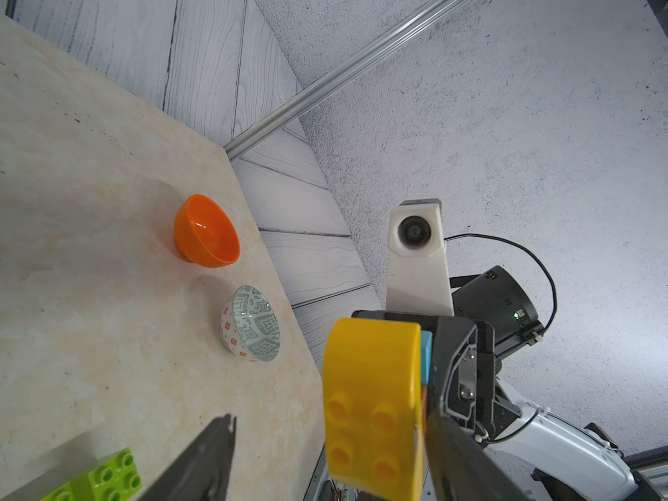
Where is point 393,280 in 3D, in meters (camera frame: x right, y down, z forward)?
(0.042, 0.020, 0.198)

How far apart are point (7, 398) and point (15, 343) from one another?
3.7cm

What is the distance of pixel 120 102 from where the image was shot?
1.371ft

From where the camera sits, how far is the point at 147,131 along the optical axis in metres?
0.45

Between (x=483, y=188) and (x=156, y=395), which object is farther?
(x=483, y=188)

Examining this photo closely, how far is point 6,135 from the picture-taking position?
25.5 centimetres

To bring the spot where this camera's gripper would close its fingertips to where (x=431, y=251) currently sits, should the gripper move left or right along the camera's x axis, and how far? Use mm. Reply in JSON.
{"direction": "right", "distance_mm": 67}

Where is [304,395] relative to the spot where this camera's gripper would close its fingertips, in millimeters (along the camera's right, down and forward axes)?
(-59, 233, 481)

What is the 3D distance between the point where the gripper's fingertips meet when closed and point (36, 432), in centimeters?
24.4

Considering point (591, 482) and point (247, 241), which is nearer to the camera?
point (591, 482)

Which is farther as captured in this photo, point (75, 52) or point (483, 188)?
point (483, 188)

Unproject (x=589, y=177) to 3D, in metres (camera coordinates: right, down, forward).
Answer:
(0.518, -0.138, 0.598)

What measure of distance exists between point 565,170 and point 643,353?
37.8 centimetres

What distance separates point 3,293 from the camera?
204 millimetres

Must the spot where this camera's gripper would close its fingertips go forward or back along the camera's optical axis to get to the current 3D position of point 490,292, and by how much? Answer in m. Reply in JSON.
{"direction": "forward", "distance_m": 0.151}

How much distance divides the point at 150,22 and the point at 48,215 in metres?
0.31

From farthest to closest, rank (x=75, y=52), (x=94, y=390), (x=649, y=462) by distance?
(x=649, y=462) → (x=75, y=52) → (x=94, y=390)

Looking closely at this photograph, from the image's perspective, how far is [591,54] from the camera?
0.60 metres

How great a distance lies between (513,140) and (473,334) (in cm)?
62.7

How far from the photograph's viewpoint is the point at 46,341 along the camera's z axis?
0.22 meters

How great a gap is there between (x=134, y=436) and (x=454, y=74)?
0.82 meters

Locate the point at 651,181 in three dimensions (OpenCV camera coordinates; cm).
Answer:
(61.2, -12.5, 57.1)

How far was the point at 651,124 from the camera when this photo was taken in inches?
22.47

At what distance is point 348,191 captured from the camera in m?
0.74

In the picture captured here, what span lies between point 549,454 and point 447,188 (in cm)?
50.6

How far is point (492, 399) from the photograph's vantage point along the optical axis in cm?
18.4

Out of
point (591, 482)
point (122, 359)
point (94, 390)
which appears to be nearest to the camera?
point (94, 390)
